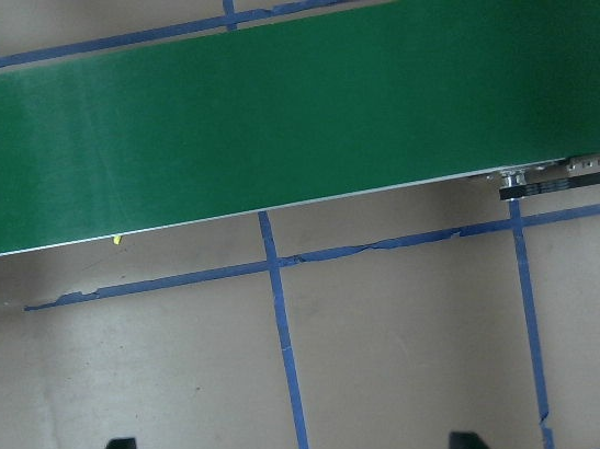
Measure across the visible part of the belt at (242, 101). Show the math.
True size: about 14.6 cm
Edges: (231, 33), (261, 208)
Size in pixels = sqrt((261 - 231)^2 + (208 - 33)^2) = 178 px
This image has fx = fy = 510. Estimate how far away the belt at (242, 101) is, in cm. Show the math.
Depth = focal length * true size / size in pixels = 510 * 14.6 / 178 = 41.8 cm
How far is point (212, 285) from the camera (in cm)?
50.0
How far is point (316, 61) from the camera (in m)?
0.416
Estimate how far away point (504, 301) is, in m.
0.493
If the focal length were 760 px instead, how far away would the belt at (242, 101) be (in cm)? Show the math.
Depth = focal length * true size / size in pixels = 760 * 14.6 / 178 = 62.3 cm
